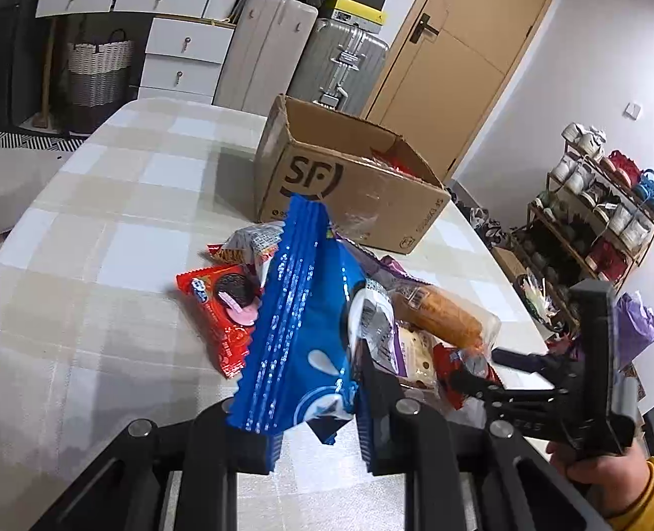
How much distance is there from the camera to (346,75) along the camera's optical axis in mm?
1191

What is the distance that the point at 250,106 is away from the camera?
4.000 feet

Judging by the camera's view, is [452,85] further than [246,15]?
Yes

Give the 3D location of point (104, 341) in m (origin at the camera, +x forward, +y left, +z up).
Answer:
(0.175, 0.158, -0.054)

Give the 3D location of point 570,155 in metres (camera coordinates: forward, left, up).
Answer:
(1.241, -1.347, 0.609)

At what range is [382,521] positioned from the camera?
0.16 m

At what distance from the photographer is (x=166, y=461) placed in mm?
61

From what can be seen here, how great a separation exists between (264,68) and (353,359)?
1357 millimetres

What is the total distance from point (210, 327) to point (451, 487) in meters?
0.20

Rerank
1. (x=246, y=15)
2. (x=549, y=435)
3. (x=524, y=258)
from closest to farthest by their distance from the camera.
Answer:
1. (x=549, y=435)
2. (x=246, y=15)
3. (x=524, y=258)

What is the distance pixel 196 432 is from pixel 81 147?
43.4 cm

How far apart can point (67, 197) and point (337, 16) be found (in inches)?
54.03

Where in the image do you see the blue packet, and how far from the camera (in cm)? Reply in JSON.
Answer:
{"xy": [300, 333], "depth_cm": 8.4}

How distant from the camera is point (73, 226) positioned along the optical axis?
221 millimetres

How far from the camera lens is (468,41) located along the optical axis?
5.164 feet

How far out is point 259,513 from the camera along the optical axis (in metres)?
0.14

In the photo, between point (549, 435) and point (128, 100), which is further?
point (128, 100)

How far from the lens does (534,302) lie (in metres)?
0.88
